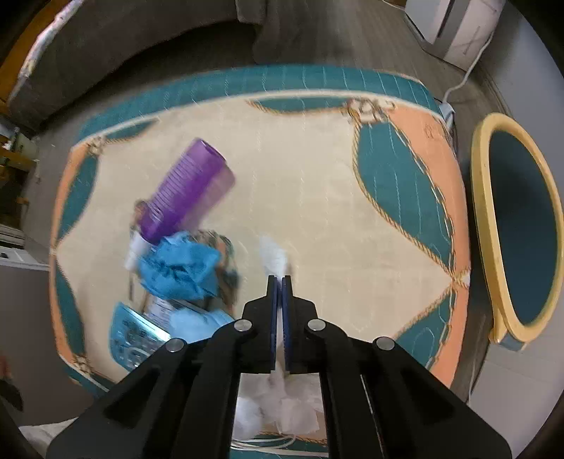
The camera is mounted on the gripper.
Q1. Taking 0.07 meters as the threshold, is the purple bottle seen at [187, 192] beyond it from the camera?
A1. yes

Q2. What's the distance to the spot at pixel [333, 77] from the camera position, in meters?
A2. 0.165 meters

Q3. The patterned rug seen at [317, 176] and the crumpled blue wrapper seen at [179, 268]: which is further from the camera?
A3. the patterned rug

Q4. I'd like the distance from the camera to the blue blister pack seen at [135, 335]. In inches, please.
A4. 5.8 inches

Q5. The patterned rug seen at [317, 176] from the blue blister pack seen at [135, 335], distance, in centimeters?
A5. 20.9 centimeters

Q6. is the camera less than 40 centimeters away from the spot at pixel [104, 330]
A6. yes

